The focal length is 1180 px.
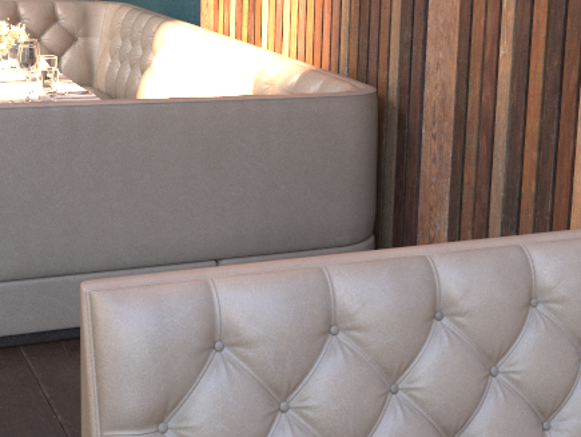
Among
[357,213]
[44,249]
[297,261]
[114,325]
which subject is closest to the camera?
[114,325]

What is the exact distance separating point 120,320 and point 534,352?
2.91 ft

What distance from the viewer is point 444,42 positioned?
441 cm

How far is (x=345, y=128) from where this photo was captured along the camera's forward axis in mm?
4572

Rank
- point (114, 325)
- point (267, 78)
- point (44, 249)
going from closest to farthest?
point (114, 325) < point (44, 249) < point (267, 78)

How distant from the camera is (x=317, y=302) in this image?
2.34 meters

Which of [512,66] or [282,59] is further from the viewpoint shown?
[282,59]

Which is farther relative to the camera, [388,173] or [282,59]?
[282,59]

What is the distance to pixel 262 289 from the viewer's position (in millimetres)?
2309

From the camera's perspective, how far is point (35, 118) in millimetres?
4116

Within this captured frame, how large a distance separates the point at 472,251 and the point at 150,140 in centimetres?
200

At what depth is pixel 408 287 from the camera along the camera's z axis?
2.41 meters

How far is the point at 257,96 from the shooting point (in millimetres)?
4420

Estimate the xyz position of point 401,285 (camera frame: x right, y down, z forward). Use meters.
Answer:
(0.23, 0.14, 2.41)

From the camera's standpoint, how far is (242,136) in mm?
4412

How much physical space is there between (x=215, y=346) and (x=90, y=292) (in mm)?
256

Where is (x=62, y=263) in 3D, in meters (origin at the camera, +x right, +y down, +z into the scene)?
(-0.79, 0.15, 4.27)

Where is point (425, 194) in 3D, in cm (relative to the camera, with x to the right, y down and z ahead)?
(53, -9, 464)

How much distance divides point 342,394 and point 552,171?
1717mm

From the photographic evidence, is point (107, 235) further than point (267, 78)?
No

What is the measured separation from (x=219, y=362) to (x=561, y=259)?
0.80 m

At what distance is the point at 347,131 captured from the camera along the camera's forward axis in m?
4.58

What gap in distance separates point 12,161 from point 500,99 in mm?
1675
